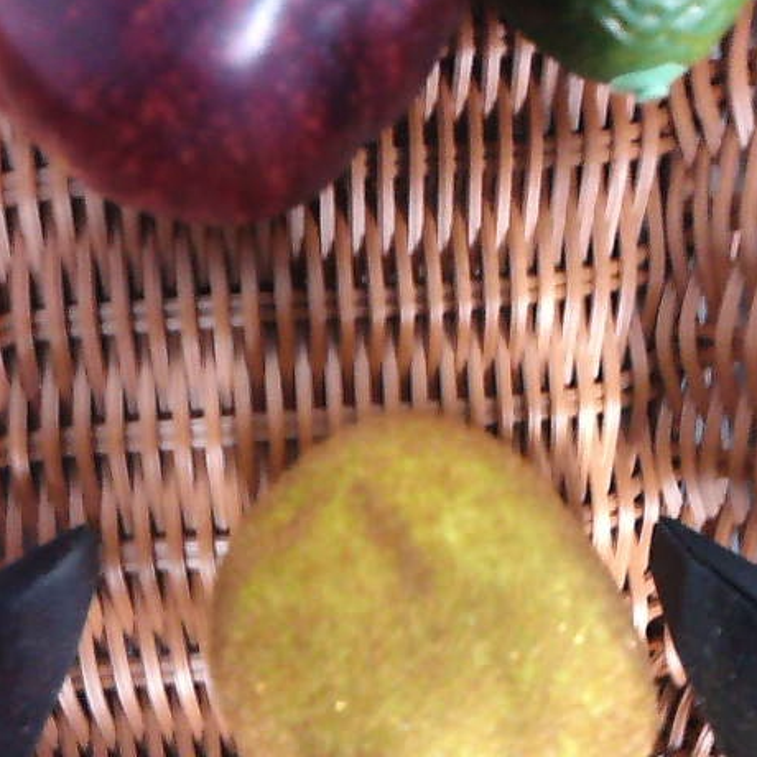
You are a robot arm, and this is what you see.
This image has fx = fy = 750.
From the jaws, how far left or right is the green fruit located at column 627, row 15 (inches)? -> 1.2 in right, more or less.
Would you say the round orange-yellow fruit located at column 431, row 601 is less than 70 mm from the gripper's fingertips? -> Yes.
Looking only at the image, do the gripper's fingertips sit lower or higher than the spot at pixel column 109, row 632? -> In the image, the gripper's fingertips appear higher than the spot at pixel column 109, row 632.
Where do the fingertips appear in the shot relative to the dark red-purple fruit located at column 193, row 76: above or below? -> In the shot, the fingertips are below the dark red-purple fruit located at column 193, row 76.
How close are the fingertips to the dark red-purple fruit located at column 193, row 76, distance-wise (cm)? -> Something like 7.8 cm.
